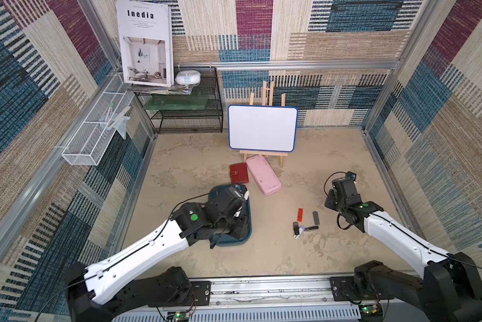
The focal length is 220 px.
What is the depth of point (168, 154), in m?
1.136
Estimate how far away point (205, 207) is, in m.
0.555
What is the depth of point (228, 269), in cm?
79.9
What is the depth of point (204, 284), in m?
0.764
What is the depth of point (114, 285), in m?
0.407
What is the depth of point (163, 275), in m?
0.625
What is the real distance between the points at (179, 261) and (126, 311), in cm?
30.7
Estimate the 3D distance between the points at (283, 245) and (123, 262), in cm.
57.7
